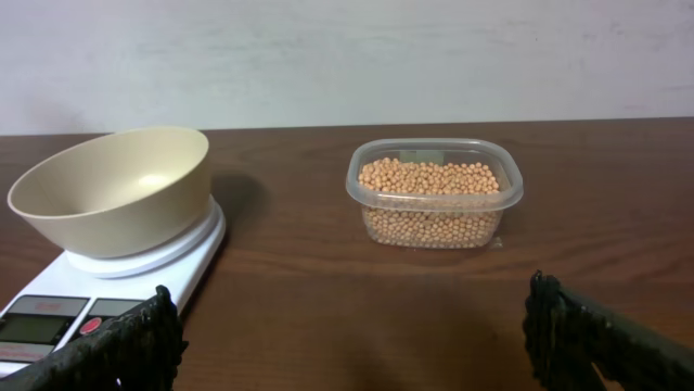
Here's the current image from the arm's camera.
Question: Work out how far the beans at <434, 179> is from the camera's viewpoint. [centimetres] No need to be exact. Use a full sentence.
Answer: The range from the camera to the beans at <434, 179> is 34cm.

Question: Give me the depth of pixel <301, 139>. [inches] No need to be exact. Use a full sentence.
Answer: The depth of pixel <301, 139> is 23in.

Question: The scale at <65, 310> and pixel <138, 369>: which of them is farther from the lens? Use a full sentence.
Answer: Of the scale at <65, 310> and pixel <138, 369>, the one with the larger depth is the scale at <65, 310>.

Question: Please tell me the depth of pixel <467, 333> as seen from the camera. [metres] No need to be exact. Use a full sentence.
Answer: In this image, the depth of pixel <467, 333> is roughly 0.27m.

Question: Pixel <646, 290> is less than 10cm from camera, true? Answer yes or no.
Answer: No

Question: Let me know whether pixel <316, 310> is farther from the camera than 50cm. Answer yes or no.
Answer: No

